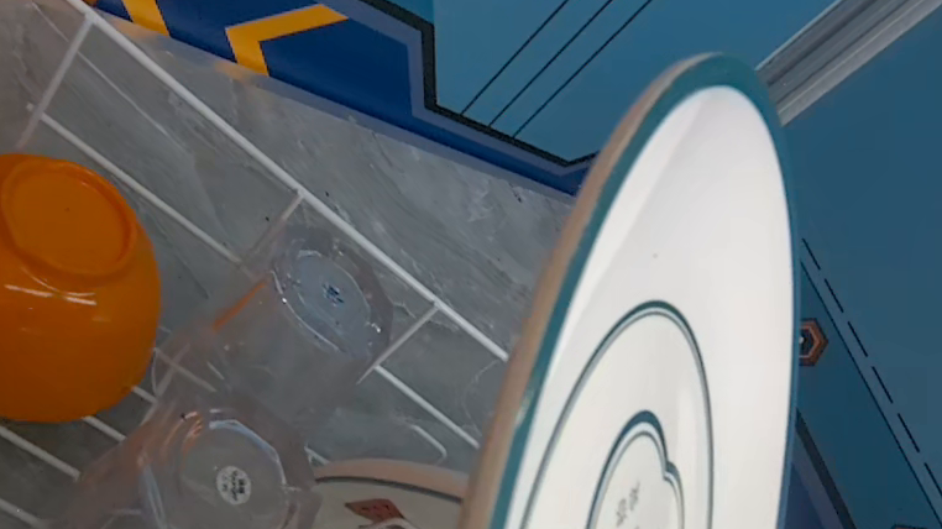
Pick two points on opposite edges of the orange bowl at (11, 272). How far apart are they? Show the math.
Actual size ≈ 9.8 cm
Edge pixels: (15, 155), (15, 419)
Size in pixels = 419 − 155 = 264 px
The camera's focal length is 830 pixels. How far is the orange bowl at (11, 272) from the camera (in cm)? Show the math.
Distance from the camera = focal length × actual size / size in pixels = 830 × 9.8 / 264 = 30.8 cm
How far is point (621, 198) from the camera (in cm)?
10.7
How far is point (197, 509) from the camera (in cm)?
27.5
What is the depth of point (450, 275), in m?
0.645
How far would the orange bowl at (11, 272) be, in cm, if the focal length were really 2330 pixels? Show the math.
Distance from the camera = focal length × actual size / size in pixels = 2330 × 9.8 / 264 = 86.5 cm
